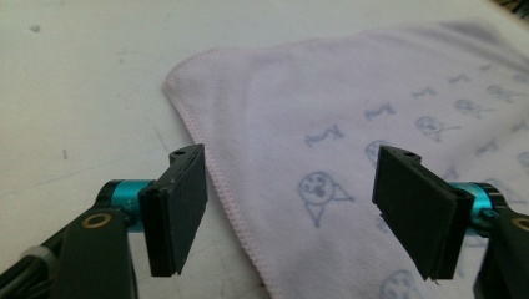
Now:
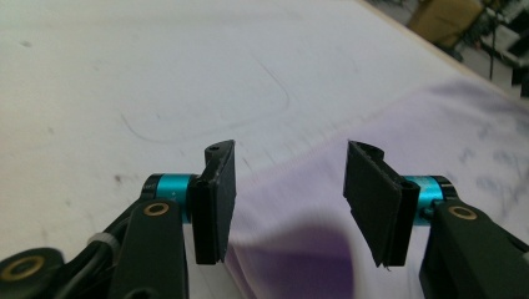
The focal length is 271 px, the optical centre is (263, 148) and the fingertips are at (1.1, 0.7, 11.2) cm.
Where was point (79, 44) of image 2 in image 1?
[99, 27]
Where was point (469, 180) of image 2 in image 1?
out of view
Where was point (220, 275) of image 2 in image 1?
out of view
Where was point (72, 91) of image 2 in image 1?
[91, 94]
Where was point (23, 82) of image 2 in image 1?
[29, 83]
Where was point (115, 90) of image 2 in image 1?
[145, 92]
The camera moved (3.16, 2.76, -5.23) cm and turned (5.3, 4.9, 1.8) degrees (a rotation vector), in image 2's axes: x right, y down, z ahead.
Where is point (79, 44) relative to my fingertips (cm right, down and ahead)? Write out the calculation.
In image 1: (99, 27)
Lens distortion: small
With the camera's turn undone = (99, 27) rotated by (-5.3, -4.9, -1.8) degrees = (69, 56)
Parallax in y = 56 − 44 = 12 px
Pixels from centre = 56 − 148 = -92 px
Depth = (focal length × move down − pixels from centre × move ahead) ÷ parallax = (271 × 2.76 − (-92) × (-5.23)) ÷ 12 = (747.96 − 481.16) ÷ 12 = 266.8 ÷ 12 = 22.2 cm
Right of the camera ≈ -15.3 cm
Down from the camera ≈ -8.7 cm
Offset = (right, down, depth) − fingertips = (-15.3, -8.7, 22.2) − (1.1, 0.7, 11.2) = (-16.4, -9.4, 11.0) cm
Is that point where the fingertips would close? no
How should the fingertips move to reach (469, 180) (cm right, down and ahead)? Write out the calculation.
In image 1: out of view, so can't triangulate
Estimated depth ≈ 24.6 cm
Right of the camera ≈ 18.9 cm
Down from the camera ≈ 2.9 cm
Offset = (right, down, depth) − fingertips = (18.9, 2.9, 24.6) − (1.1, 0.7, 11.2) = (17.8, 2.2, 13.4) cm
Is that point where the fingertips would close? no
